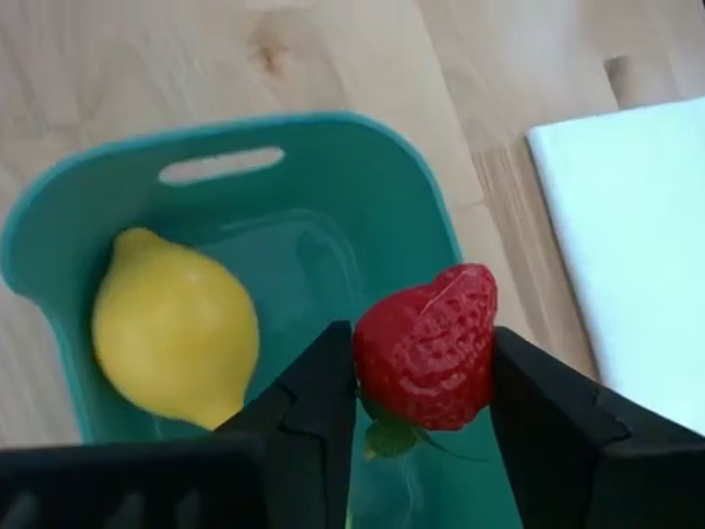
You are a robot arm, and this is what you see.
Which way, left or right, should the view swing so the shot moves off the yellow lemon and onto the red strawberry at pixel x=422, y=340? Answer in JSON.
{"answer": "right"}
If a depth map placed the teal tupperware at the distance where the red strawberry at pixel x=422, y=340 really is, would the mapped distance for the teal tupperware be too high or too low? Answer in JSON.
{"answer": "too low"}
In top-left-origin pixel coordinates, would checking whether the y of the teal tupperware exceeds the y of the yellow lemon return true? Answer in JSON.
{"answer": "no"}
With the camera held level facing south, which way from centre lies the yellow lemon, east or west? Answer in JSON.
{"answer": "east"}
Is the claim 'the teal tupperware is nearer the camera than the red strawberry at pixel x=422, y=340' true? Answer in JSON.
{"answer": "no"}
